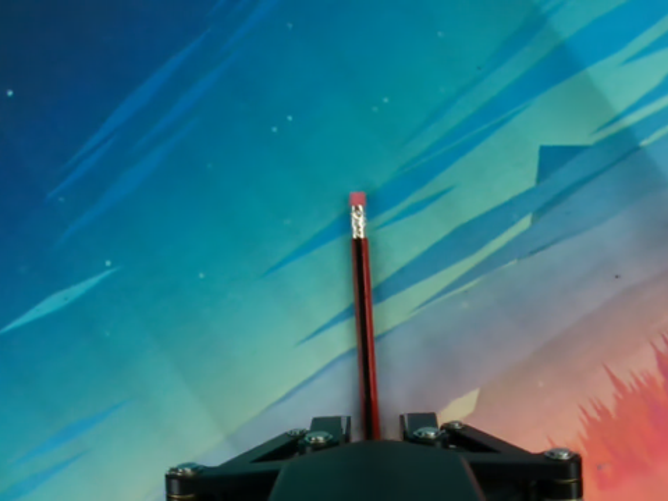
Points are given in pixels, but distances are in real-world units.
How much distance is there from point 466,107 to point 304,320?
117 millimetres

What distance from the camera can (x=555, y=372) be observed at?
26.8 centimetres

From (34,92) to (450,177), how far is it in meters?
0.190

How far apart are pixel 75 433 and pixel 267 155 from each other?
155 millimetres

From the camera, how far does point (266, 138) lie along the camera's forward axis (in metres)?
0.281

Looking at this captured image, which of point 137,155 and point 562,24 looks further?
point 137,155

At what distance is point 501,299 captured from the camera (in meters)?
0.270

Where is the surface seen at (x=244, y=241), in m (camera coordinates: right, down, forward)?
(-0.040, -0.004, 0.284)

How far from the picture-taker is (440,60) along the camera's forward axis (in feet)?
0.885

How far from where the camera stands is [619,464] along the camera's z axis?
0.266 m

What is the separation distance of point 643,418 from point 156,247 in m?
0.227

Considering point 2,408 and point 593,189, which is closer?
point 593,189

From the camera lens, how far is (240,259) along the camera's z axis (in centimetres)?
28.5

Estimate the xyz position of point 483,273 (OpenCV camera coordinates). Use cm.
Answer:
(6.5, 1.0, 27.1)

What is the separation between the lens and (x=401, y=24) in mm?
272

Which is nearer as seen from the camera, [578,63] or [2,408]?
[578,63]

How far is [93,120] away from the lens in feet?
0.956

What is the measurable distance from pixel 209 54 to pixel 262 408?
6.24 inches

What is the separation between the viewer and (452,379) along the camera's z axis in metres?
0.274

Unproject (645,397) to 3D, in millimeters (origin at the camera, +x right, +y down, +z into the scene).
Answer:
(134, 63, 263)

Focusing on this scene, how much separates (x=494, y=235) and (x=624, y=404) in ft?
0.302
